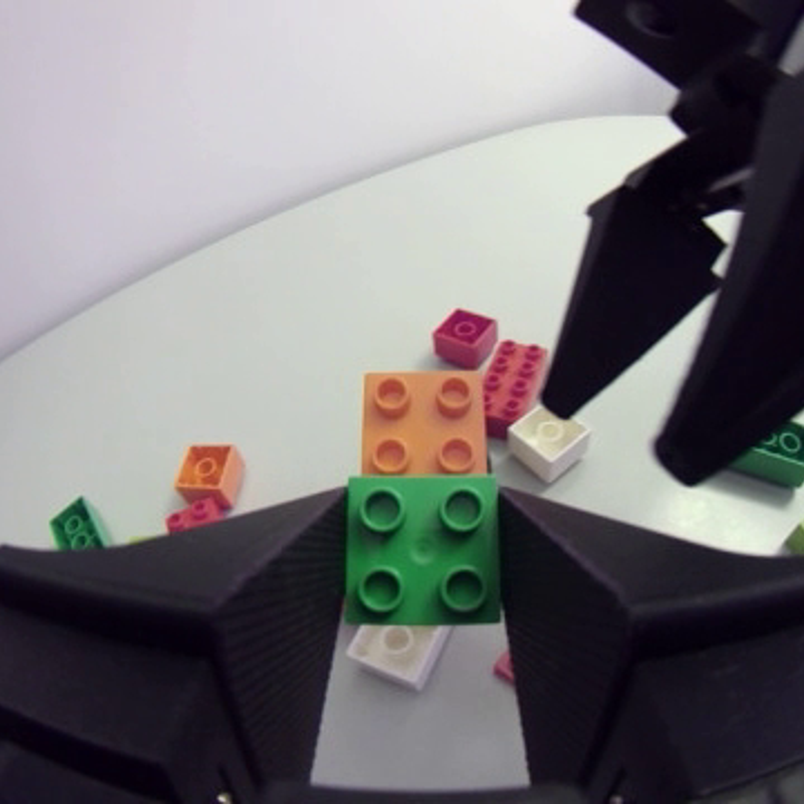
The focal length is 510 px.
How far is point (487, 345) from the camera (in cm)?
33.0
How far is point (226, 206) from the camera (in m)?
0.546
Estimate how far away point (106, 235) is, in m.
0.474
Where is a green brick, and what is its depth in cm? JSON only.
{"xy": [423, 548], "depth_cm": 9.9}
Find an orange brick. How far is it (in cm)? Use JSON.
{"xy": [420, 425], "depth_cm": 13.0}
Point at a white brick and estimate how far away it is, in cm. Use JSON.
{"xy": [391, 651], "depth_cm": 18.3}
